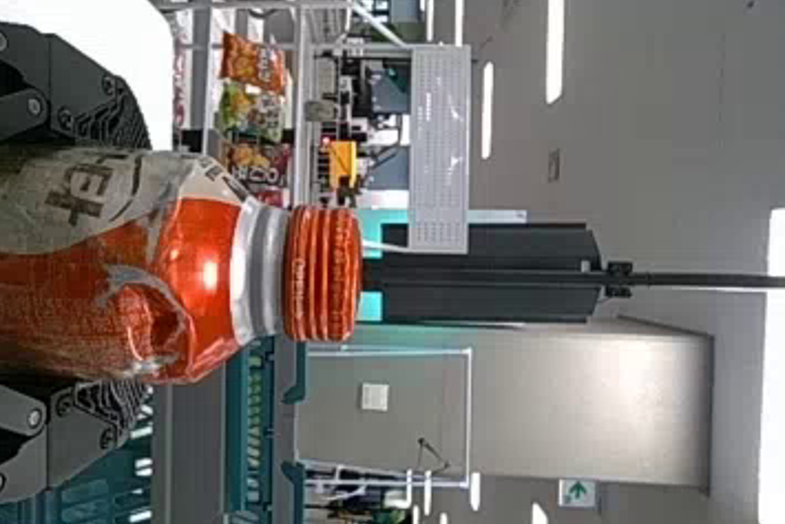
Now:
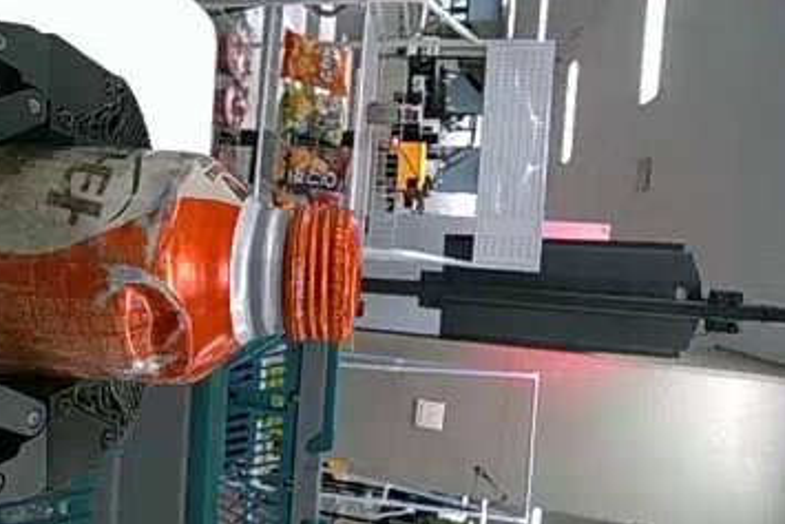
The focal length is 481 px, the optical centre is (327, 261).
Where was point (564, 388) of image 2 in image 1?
[493, 360]
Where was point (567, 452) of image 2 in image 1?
[499, 419]
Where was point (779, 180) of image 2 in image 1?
[660, 168]
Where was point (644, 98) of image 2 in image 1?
[550, 97]
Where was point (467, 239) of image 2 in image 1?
[402, 228]
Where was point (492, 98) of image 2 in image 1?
[418, 97]
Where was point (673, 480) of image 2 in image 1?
[588, 434]
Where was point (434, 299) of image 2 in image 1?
[375, 283]
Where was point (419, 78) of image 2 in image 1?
[345, 79]
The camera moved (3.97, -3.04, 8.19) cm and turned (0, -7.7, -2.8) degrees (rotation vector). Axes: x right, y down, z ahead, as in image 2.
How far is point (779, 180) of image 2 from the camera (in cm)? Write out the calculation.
In image 1: (660, 168)
Lens distortion: small
Corrected for the turn = (660, 168) rotated by (0, 7.7, 2.8) degrees = (771, 177)
Shift in x = 771 − 779 = -8 px, too small to triangulate
Depth by eye ≈ 234.9 cm
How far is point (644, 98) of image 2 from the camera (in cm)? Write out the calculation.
In image 1: (550, 97)
Lens distortion: small
Corrected for the turn = (550, 97) rotated by (0, 7.7, 2.8) degrees = (643, 98)
Shift in x = 643 − 644 = -1 px, too small to triangulate
Depth by eye ≈ 382.3 cm
